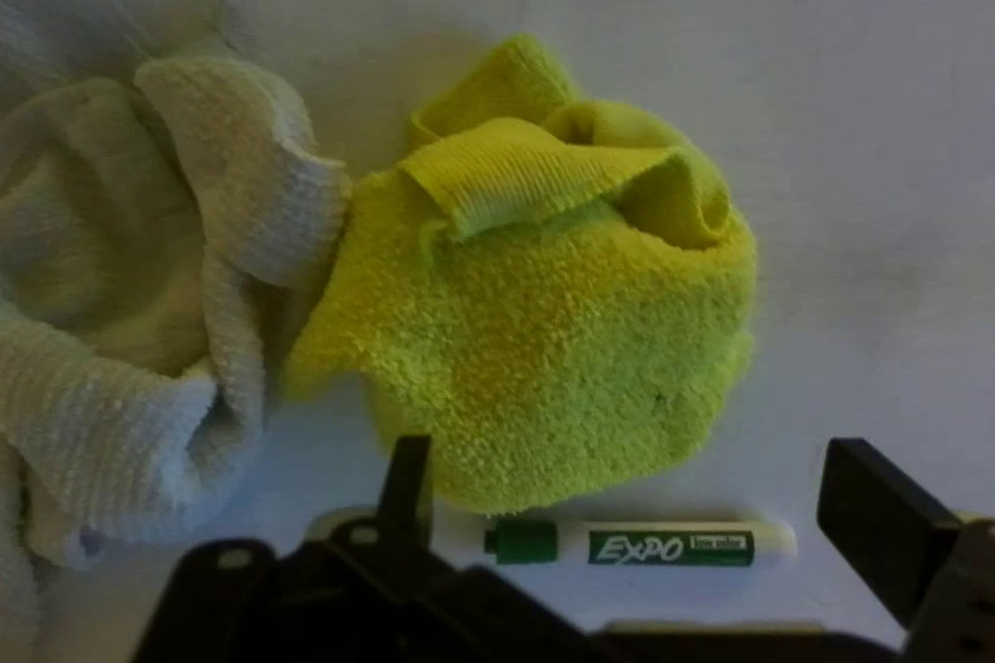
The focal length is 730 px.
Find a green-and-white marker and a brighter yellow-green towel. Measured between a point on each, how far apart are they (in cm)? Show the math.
Green-and-white marker: at (668, 545), depth ≈ 28.5 cm
Brighter yellow-green towel: at (547, 328), depth ≈ 20.8 cm
Offset in the image plane ≈ 9.8 cm
Depth offset = 28.5 − 20.8 = 7.7 cm
Distance = √(offset in the image plane² + depth offset²) = √(9.8² + 7.7²) = 12.5 cm
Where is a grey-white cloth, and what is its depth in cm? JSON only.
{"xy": [120, 427], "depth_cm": 22.0}
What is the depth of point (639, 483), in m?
0.294
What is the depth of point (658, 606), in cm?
30.4
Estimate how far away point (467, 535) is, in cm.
29.5
